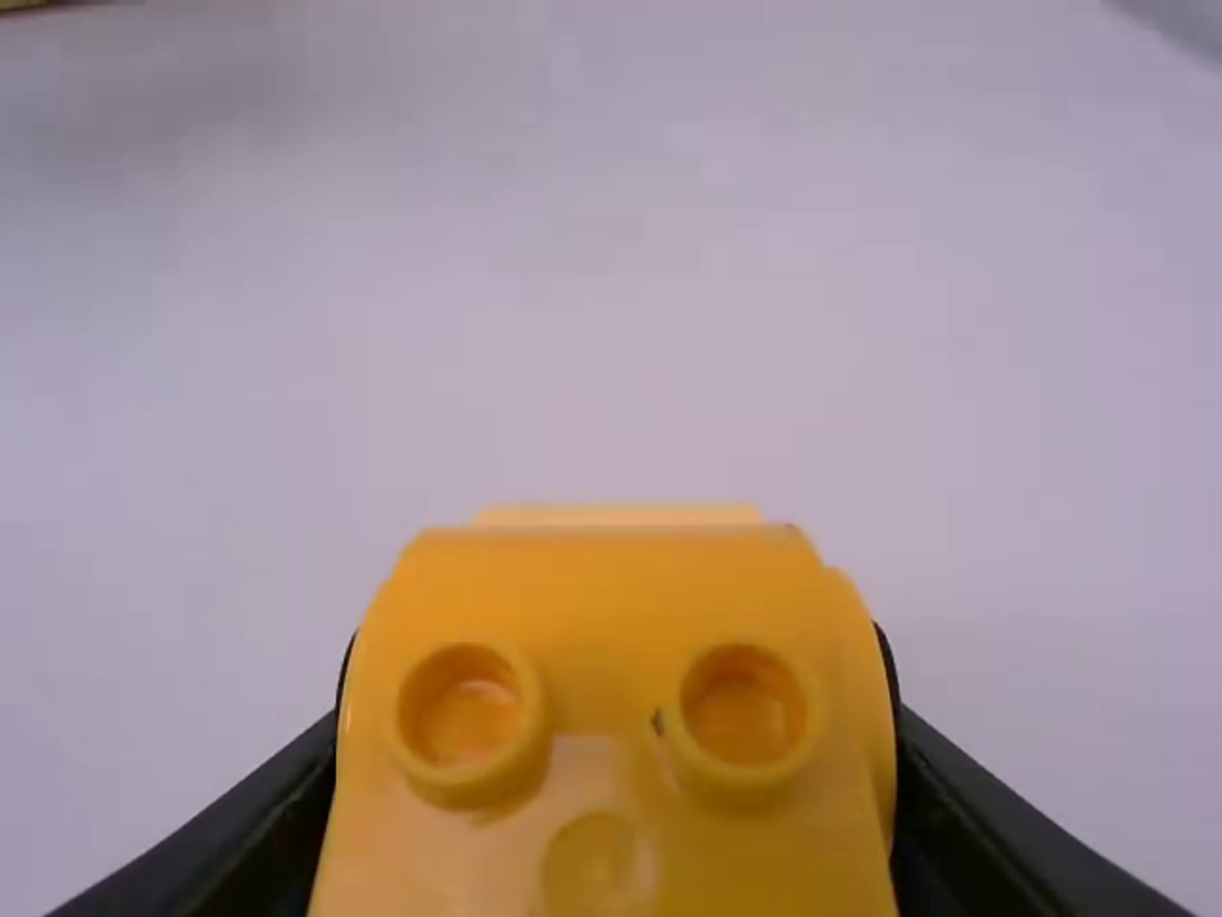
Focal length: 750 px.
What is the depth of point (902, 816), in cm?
7.6
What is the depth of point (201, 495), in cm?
18.0
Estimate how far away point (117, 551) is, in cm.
17.1
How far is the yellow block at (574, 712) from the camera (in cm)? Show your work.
Actual size ≈ 5.4 cm
Opposite edges: (340, 712), (890, 712)
Size in pixels = 890 − 340 = 550 px
Depth = focal length × actual size / size in pixels = 750 × 5.4 / 550 = 7.4 cm
